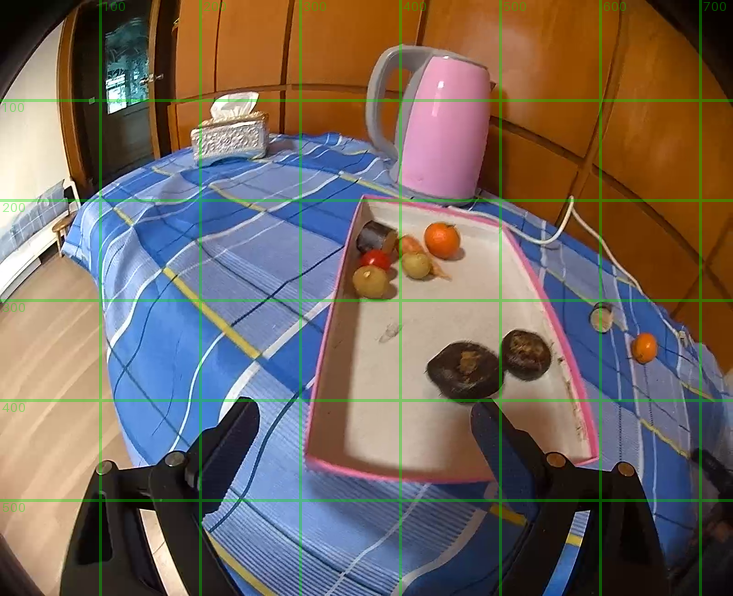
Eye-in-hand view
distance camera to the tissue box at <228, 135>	45.0 cm
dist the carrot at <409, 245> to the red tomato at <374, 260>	5.0 cm
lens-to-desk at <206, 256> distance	25.4 cm
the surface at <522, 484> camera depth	6.3 cm
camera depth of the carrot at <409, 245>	26.6 cm
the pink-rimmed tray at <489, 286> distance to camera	27.0 cm
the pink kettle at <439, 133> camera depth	31.7 cm
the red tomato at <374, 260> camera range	23.8 cm
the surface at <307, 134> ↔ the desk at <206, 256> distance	58.8 cm
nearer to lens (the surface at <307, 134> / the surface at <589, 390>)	The surface at <589, 390>
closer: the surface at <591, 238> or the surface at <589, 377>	The surface at <589, 377>
